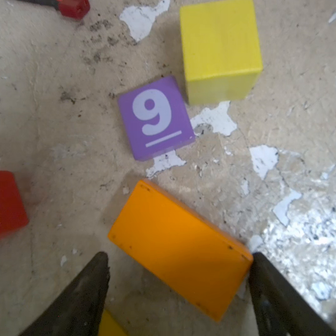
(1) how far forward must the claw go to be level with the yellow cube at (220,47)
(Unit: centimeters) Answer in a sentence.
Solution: In the pointing direction, the distance still to close between the jaws and the yellow cube at (220,47) is 2.6 cm.
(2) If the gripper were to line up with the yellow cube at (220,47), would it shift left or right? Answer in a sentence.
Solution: The yellow cube at (220,47) is positioned to the gripper's right.
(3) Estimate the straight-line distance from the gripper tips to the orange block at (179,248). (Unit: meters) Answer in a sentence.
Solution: The straight-line distance between the gripper tips and the orange block at (179,248) is 0.013 m.
